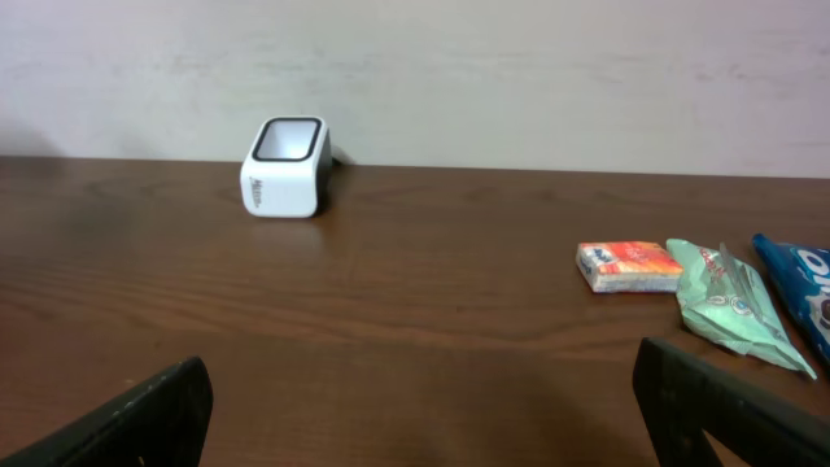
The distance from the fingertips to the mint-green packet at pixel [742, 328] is 316 mm.
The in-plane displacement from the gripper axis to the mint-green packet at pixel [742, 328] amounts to 237 mm to the right and 117 mm down.
